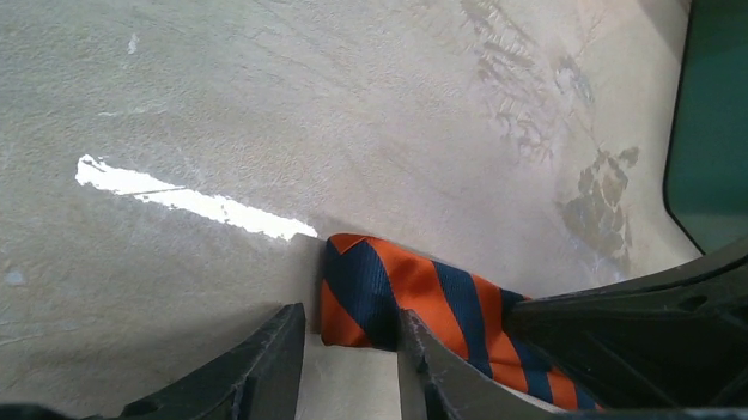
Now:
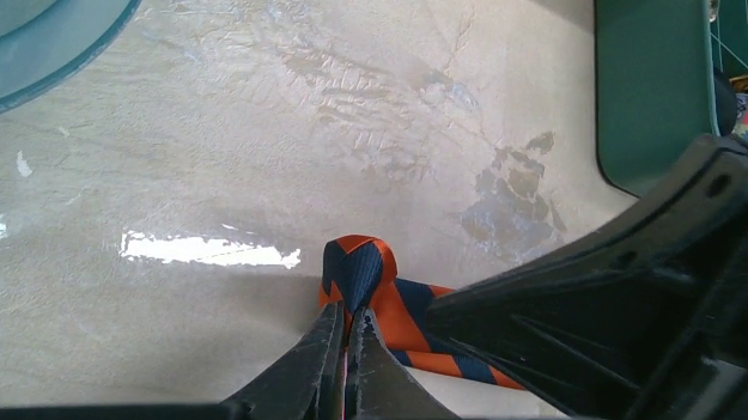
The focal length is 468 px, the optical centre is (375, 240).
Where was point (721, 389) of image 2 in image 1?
out of view
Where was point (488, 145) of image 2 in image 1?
[594, 145]
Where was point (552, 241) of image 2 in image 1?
[621, 253]
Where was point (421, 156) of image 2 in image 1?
[546, 138]
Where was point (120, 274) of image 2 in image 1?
[287, 180]
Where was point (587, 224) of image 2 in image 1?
[646, 244]
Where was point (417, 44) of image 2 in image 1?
[561, 24]
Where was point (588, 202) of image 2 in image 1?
[650, 224]
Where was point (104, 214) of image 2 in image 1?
[284, 109]
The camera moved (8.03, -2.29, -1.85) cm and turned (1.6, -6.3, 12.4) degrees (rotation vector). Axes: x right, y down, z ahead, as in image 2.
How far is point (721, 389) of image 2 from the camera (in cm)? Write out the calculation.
Match in image 1: out of view, so can't triangulate
Depth by eye: about 13.4 cm
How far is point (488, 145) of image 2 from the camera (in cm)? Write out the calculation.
Match in image 1: (594, 145)
Lens distortion: small
With the camera's turn undone = (594, 145) rotated by (-1.6, 6.3, -12.4) degrees = (632, 101)
Disparity in x = 632 - 488 = 144 px
Pixels from centre = 632 - 375 = 257 px
Depth = (focal length * move right - pixels from centre * move ahead) / disparity = (468 * 8.03 - 257 * (-1.85)) / 144 = (3758.04 - (-475.45)) / 144 = 4233.49 / 144 = 29.4 cm
